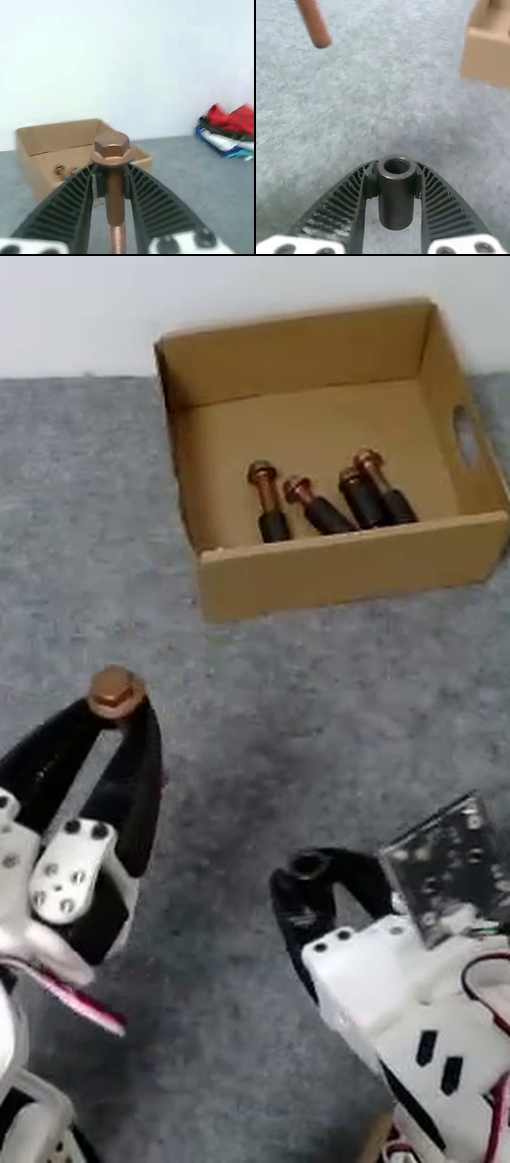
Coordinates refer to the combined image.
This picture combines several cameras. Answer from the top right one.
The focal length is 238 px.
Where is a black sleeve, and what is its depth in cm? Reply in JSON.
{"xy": [395, 190], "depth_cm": 11.8}
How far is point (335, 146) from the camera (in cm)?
27.6
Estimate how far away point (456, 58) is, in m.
0.354
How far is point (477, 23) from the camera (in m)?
0.355
